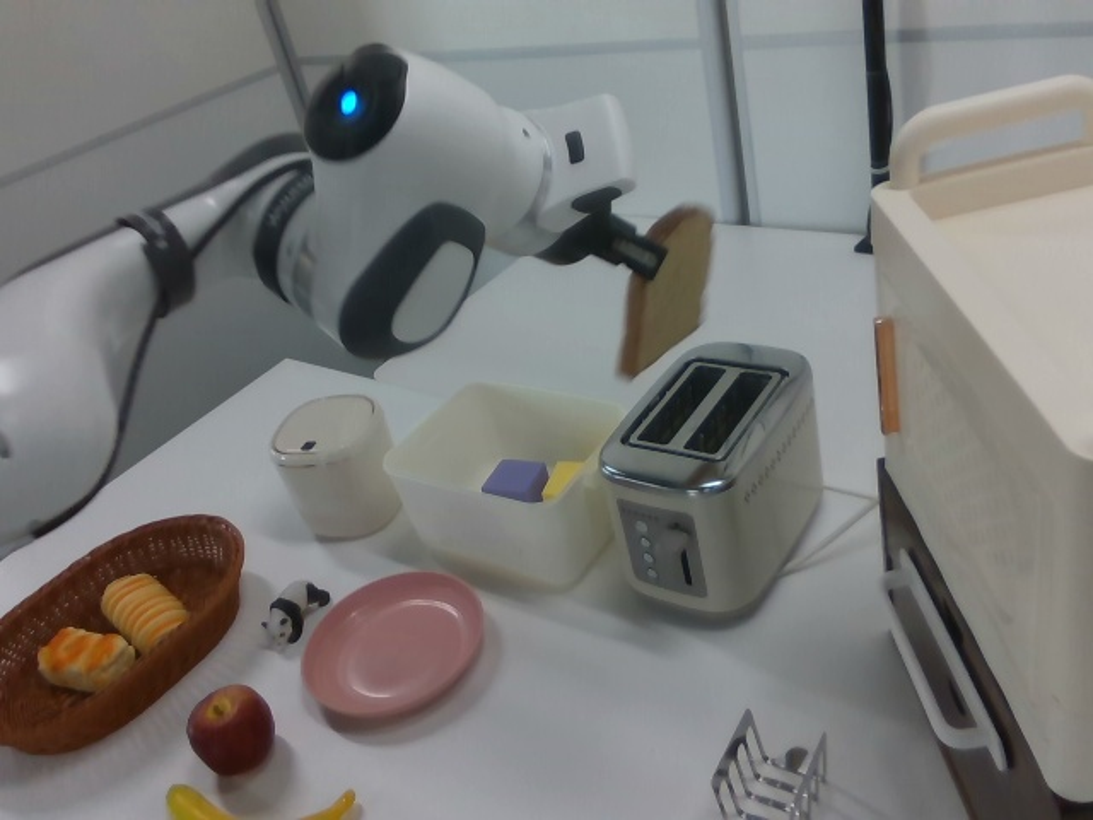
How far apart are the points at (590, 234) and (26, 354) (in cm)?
38.0
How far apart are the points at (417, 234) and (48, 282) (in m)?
0.20
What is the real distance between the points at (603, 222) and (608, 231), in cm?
1.0
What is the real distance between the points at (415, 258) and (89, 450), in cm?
20.6
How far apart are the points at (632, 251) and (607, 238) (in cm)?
2.7
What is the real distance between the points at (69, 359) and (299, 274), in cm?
15.7
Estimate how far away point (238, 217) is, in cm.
65.7
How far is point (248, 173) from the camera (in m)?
0.66
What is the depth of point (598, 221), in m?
0.74
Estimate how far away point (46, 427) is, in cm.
49.6
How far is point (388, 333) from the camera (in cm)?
62.4
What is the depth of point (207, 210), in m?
0.65
